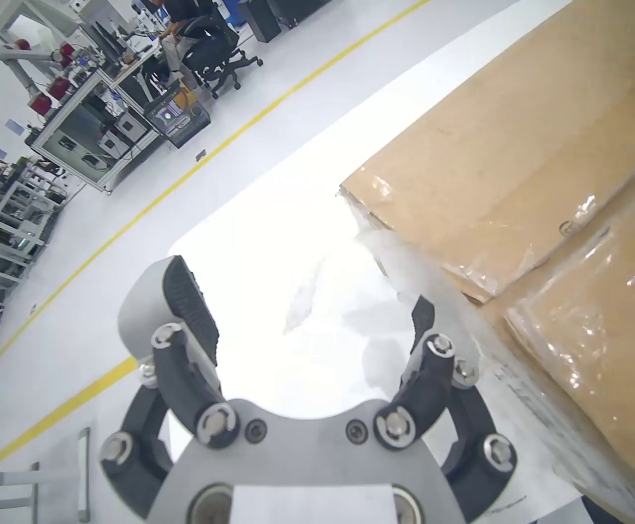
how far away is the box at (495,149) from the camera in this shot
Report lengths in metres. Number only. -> 0.131
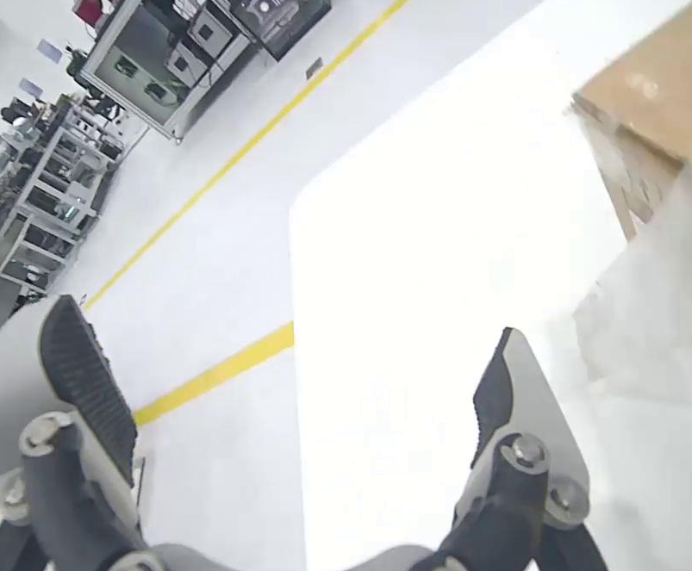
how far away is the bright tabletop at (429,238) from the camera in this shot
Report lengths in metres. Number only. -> 0.433
